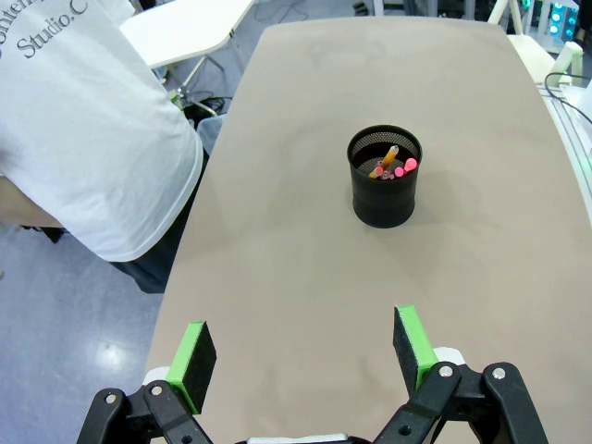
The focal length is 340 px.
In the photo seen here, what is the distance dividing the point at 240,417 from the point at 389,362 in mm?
178

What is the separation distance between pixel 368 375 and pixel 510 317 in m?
0.178

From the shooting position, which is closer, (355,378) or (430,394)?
(430,394)

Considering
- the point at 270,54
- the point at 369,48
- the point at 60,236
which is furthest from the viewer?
the point at 60,236

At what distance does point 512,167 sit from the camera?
41.8 cm

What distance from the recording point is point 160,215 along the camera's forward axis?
0.557 m

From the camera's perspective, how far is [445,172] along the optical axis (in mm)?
438

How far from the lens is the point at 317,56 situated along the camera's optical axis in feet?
2.091

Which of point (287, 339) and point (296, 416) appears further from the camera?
point (287, 339)

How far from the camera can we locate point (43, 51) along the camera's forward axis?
0.301 meters

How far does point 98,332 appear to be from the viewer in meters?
1.505

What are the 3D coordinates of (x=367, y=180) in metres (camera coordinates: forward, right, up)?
(0.345, 0.074, 0.052)

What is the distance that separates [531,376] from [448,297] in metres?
0.142

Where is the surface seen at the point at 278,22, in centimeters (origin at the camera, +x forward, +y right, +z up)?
(269.7, -17.0, 191.8)

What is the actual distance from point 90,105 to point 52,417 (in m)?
1.862

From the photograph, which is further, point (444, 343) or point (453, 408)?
point (444, 343)

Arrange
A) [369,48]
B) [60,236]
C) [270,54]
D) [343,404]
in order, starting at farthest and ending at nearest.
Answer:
[60,236] → [270,54] → [369,48] → [343,404]

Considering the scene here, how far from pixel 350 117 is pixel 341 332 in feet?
1.129

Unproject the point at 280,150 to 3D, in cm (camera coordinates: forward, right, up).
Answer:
(51.9, -2.6, 12.6)

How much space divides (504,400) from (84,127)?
0.518m

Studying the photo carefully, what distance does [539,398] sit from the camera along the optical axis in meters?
0.270

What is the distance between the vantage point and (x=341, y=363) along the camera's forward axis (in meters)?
0.347

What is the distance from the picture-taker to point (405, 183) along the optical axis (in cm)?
34.1
